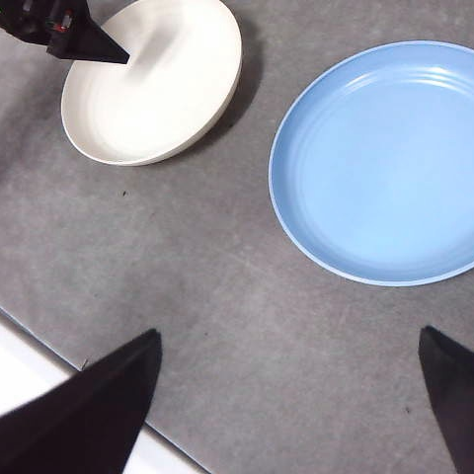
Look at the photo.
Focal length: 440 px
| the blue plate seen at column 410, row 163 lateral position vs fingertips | Right by 3.7 inches |
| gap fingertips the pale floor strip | 15.2 inches |
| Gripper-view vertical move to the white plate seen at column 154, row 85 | Up |
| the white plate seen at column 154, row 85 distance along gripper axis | 15.0 inches |
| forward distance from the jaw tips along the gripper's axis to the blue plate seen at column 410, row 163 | 9.5 inches |
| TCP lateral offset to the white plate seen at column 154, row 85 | Left by 5.5 inches |
